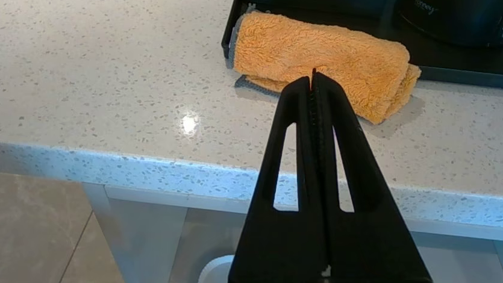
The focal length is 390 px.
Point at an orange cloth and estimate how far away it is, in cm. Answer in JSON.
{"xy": [287, 46], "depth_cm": 31.8}
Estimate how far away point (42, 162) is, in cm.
28.6
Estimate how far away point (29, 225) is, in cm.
108.0
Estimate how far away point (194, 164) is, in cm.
27.8
